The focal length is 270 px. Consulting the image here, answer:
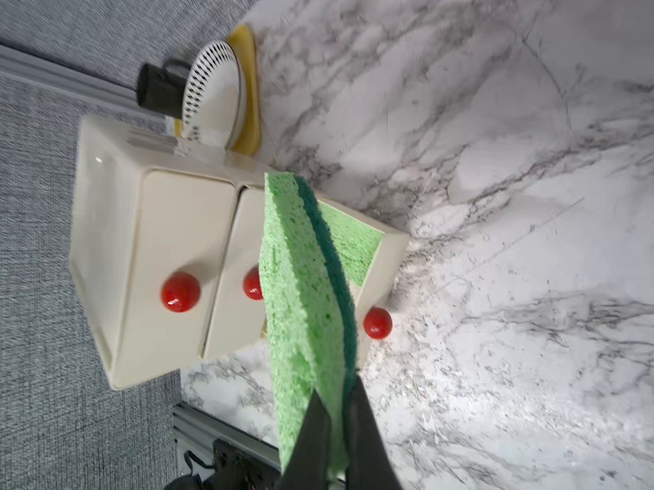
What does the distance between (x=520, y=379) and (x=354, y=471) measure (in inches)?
9.71

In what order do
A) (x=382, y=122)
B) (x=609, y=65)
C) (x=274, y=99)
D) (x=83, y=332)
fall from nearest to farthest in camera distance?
(x=609, y=65) < (x=382, y=122) < (x=274, y=99) < (x=83, y=332)

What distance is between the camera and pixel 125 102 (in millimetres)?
702

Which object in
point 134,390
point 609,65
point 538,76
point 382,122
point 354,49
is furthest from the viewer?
point 134,390

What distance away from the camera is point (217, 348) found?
0.991 feet

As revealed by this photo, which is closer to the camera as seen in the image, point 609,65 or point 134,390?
point 609,65

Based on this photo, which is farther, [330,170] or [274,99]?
[274,99]

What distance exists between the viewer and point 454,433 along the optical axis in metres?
0.273

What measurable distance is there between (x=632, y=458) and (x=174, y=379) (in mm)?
836

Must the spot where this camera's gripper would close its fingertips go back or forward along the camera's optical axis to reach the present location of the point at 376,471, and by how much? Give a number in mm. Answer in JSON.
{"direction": "back", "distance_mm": 36}

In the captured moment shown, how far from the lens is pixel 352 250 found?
1.058 feet

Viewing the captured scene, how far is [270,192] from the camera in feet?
0.359

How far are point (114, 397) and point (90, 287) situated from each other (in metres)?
0.510

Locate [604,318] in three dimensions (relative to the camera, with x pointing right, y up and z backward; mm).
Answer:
(210, -52, -200)

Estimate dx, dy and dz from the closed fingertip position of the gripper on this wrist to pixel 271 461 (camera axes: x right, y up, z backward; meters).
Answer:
(-0.095, -0.280, -0.364)

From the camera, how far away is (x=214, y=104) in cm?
53.7

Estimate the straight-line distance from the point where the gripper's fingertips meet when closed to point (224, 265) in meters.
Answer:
0.200

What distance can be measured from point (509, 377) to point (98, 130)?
0.436 meters

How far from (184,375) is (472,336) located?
672 mm

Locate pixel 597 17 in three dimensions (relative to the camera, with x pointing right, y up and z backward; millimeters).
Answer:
(209, 164, -198)

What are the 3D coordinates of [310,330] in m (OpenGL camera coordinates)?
(-0.005, -0.024, -0.083)

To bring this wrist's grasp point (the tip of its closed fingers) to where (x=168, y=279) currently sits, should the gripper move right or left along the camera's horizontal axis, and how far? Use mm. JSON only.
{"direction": "left", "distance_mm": 134}

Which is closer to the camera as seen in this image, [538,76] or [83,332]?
[538,76]

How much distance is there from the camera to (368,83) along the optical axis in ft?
1.088

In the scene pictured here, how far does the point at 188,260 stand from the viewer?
238mm

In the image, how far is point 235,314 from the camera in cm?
30.3

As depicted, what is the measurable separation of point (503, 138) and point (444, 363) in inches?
8.26
